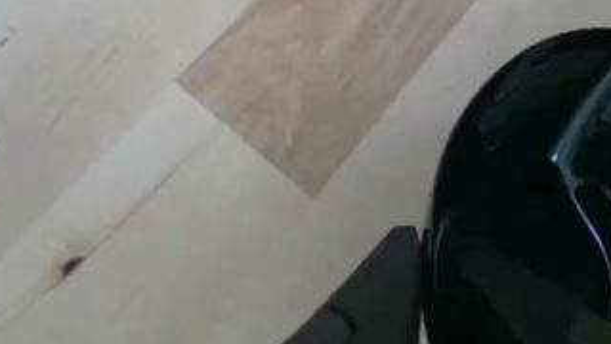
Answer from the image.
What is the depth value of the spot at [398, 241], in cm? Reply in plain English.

The camera sees the spot at [398, 241] at a depth of 9.9 centimetres.

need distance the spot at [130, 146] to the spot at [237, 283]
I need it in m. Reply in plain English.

The direct distance between the spot at [130, 146] and the spot at [237, 283] works out to 0.042 metres.

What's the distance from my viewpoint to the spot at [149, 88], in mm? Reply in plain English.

The distance between the lens and the spot at [149, 88] is 156 millimetres.

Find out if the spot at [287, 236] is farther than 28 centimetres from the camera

No

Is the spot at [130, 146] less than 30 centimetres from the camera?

Yes

